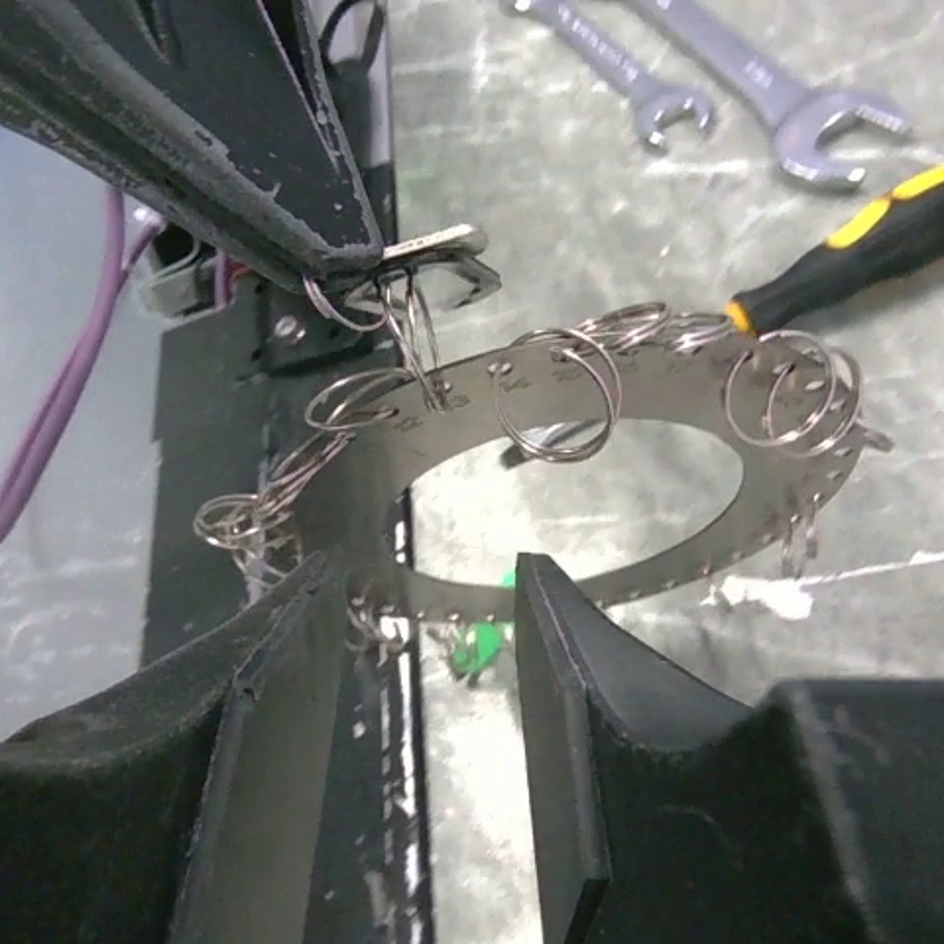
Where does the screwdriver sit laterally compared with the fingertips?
Right: 146 millimetres
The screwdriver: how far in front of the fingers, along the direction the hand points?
167 millimetres
